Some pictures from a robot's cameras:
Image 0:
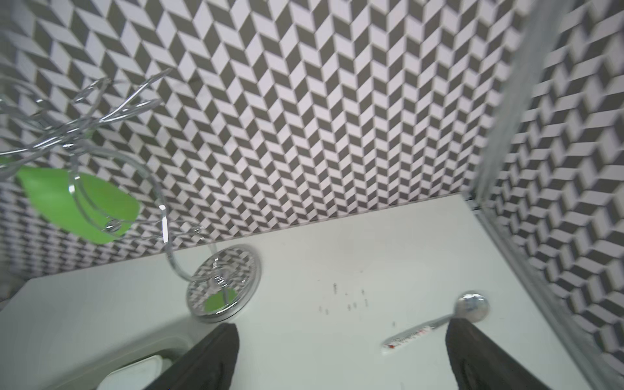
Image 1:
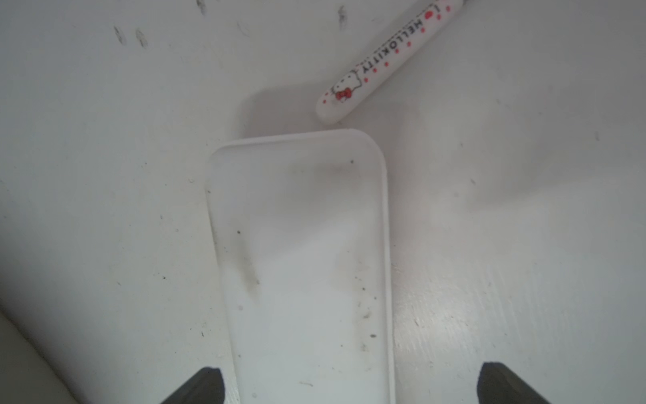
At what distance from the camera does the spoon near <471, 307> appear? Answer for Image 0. Approx. 34.7 centimeters
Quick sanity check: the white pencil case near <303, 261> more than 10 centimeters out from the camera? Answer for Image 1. Yes
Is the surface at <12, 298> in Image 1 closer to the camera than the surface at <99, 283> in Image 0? Yes
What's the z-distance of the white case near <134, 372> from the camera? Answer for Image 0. Approx. 31.7 centimeters
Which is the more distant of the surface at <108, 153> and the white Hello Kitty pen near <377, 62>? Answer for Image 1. The surface at <108, 153>
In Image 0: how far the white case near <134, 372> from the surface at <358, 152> Approx. 49.2 centimeters
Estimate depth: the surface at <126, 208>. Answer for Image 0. Approx. 36.3 centimeters
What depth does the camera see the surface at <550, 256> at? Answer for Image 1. Approx. 14.7 centimeters
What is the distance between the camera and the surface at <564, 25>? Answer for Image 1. Approx. 13.4 centimeters
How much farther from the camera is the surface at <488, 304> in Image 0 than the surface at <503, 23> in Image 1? 21.4 centimeters
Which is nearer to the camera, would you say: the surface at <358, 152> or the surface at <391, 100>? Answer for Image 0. The surface at <391, 100>
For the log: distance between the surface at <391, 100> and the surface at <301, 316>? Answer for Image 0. Approx. 38.8 centimeters
